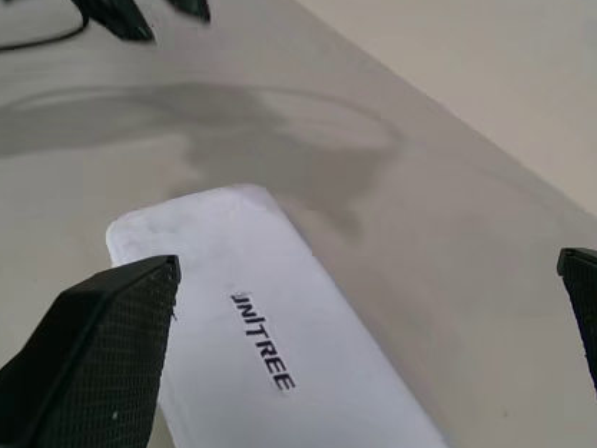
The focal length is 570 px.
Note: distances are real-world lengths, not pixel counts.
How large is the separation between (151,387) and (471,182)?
317 mm

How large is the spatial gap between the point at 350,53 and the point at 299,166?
0.189 m

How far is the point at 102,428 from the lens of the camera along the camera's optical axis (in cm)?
7.0

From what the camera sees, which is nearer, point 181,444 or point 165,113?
point 181,444

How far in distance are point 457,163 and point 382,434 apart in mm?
241

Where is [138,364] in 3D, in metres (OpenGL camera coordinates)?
(-0.023, -0.020, -0.082)

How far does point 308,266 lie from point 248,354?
0.052 m

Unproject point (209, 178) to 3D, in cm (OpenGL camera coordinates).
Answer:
(-5.4, 2.8, -34.6)

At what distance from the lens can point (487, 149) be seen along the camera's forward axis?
1.320ft

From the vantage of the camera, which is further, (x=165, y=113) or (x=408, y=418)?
(x=165, y=113)

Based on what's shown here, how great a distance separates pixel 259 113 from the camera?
16.08 inches

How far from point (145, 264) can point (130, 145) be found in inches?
11.26

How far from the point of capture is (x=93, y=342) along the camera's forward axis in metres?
0.069

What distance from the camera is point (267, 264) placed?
24.5cm

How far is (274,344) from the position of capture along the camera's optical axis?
212 mm

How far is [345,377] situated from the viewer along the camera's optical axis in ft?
0.667

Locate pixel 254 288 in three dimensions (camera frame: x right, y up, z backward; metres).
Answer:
(-0.018, -0.027, -0.233)

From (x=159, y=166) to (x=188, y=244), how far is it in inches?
4.58

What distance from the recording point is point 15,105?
38.8 cm

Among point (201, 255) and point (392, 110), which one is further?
point (392, 110)

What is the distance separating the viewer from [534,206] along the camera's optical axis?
352 mm
